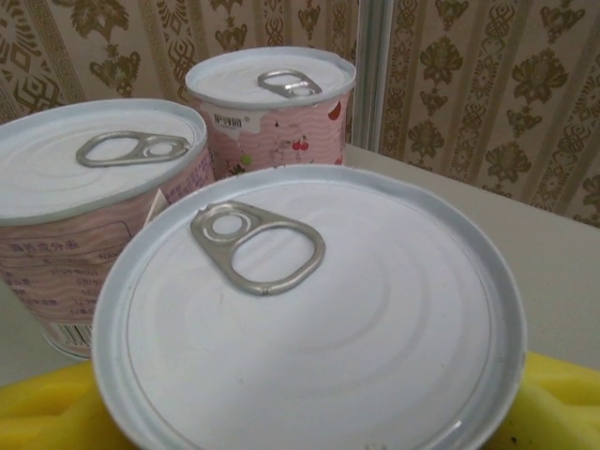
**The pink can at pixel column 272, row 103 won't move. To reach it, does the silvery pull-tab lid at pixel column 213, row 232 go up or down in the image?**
up

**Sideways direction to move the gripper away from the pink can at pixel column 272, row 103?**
right

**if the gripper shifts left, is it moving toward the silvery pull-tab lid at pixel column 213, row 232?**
yes

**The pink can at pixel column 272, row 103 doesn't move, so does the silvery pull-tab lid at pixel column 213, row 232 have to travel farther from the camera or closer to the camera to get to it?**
farther

